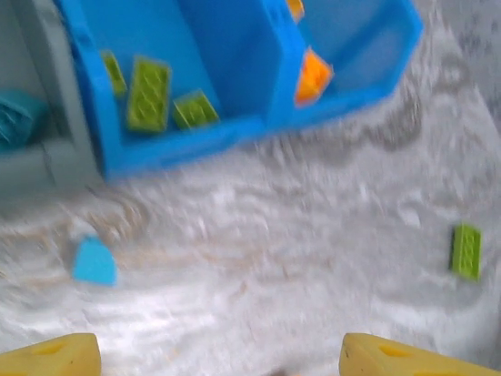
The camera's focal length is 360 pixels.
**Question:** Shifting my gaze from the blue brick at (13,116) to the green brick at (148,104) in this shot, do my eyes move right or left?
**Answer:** Right.

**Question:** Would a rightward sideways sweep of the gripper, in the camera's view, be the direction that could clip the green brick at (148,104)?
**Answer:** No.

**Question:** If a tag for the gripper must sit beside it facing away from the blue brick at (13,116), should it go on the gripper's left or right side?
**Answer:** Right.

